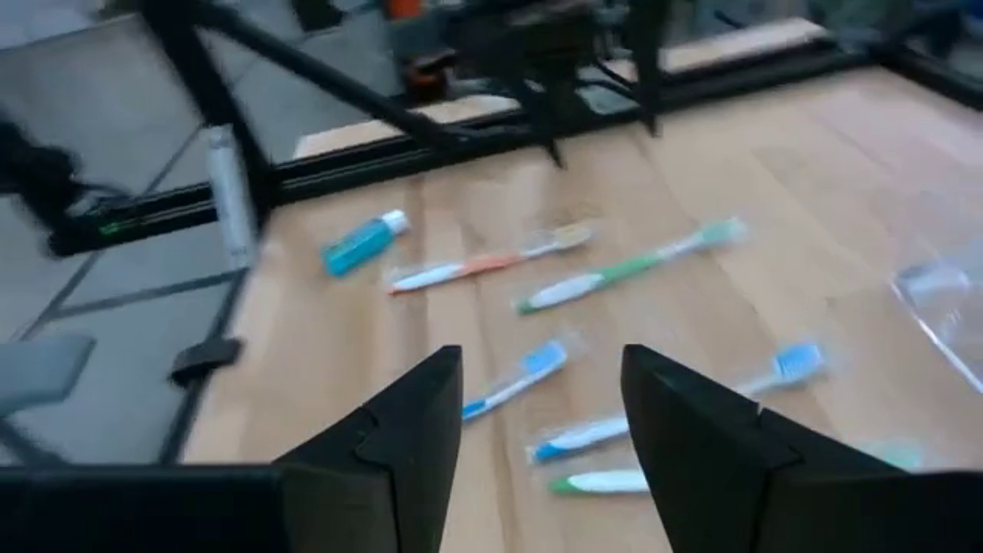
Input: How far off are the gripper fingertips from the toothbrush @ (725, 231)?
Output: roughly 35.8 cm
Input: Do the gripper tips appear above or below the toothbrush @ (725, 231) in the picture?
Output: below
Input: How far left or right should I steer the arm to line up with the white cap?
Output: 11.0 cm to the left
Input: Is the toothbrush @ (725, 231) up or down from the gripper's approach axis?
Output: down
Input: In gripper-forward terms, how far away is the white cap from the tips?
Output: roughly 38.2 cm
